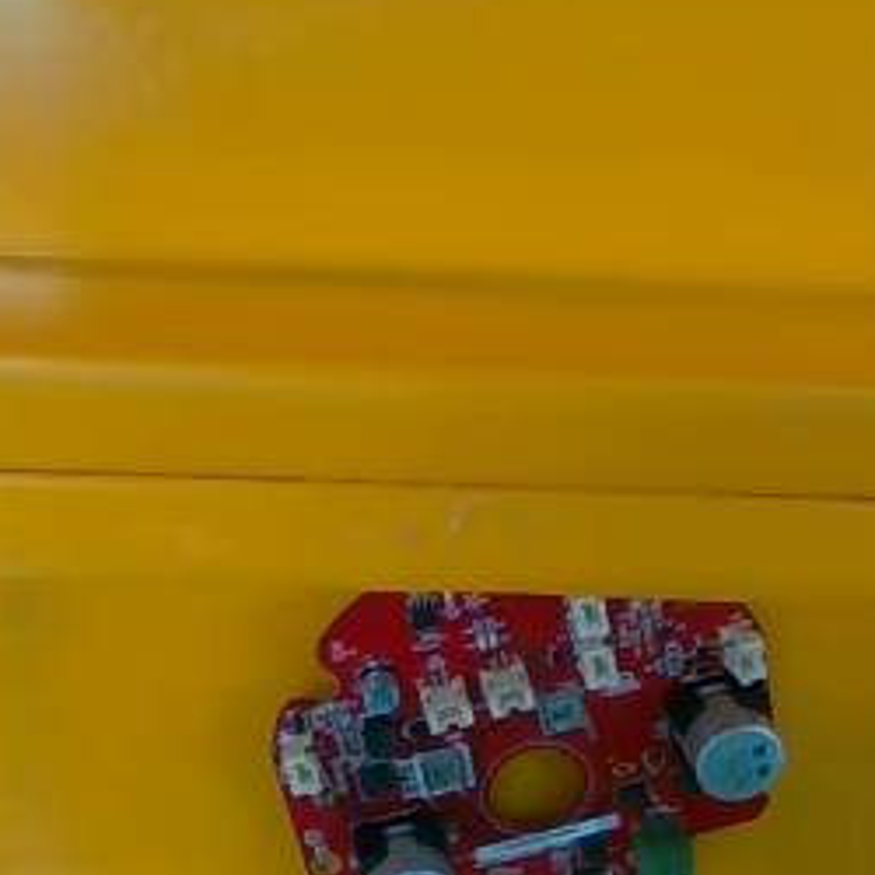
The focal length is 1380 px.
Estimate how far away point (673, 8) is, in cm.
22.6
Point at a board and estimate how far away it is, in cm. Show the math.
Pixel: (533, 768)
Endpoints: (278, 768), (782, 768)
Size in pixels = 782 - 278 = 504 px
Real size ≈ 8.9 cm
Distance = focal length × real size / size in pixels = 1380 × 8.9 / 504 = 24.4 cm
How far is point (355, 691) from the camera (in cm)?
24.8
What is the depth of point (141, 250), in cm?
23.3
